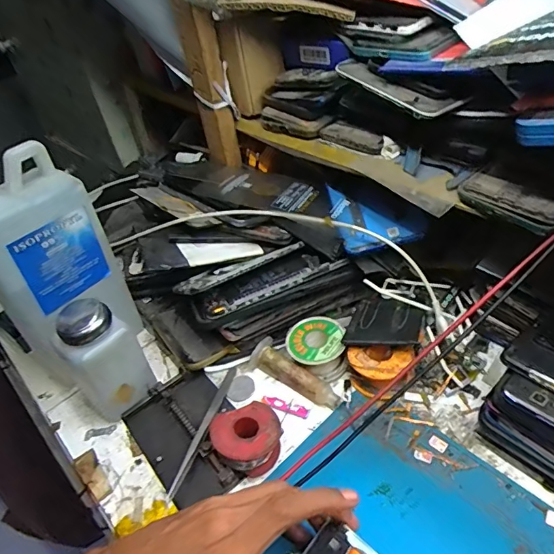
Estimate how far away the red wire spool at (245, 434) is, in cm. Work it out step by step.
Opposite edges: (254, 401), (254, 477)
True span ≈ 5.9 cm
Apparent span = 477 - 401 = 76 px
Focal length ≈ 450 px
Depth = focal length * true span / apparent span = 450 * 5.9 / 76 = 34.9 cm
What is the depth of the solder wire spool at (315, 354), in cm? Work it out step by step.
Opposite edges: (326, 316), (326, 382)
True span ≈ 6.0 cm
Apparent span = 382 - 316 = 66 px
Depth = focal length * true span / apparent span = 450 * 6.0 / 66 = 40.9 cm
